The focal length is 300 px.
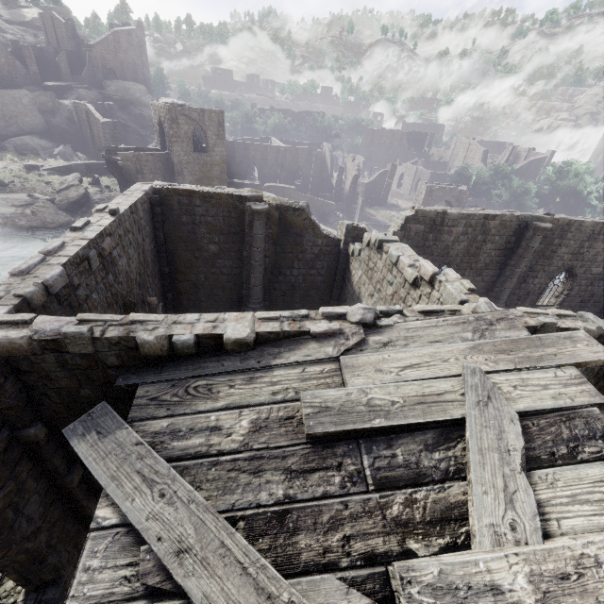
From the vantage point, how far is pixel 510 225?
52.6ft

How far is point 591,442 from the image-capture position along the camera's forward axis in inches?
159

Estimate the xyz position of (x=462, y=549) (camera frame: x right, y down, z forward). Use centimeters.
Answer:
(176, 272, 331)

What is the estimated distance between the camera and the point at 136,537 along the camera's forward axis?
142 inches

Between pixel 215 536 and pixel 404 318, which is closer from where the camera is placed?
pixel 215 536

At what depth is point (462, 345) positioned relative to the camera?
17.4 feet

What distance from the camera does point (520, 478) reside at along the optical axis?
3.63m

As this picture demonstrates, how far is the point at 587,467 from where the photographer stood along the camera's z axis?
3.77 m

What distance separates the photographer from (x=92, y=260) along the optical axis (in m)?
7.89

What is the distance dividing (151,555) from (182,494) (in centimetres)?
60

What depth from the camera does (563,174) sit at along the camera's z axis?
56.9 m

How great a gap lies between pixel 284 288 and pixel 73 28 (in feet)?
258

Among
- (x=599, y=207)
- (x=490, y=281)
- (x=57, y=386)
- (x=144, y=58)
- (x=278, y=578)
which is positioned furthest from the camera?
(x=144, y=58)

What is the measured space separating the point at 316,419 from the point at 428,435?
1.59 metres

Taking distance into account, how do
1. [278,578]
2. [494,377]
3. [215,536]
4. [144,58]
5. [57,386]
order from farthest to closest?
[144,58], [57,386], [494,377], [215,536], [278,578]

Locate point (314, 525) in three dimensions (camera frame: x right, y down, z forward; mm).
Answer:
(150, 2636, 3566)

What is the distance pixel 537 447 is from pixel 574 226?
1852cm

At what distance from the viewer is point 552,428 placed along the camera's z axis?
13.7 feet

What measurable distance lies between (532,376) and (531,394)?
1.32ft

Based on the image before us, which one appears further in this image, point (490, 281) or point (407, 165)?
point (407, 165)

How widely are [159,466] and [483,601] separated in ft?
12.6

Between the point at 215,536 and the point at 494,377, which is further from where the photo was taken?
the point at 494,377

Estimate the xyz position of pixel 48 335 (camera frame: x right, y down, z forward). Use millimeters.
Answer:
(-4048, 535, 4824)
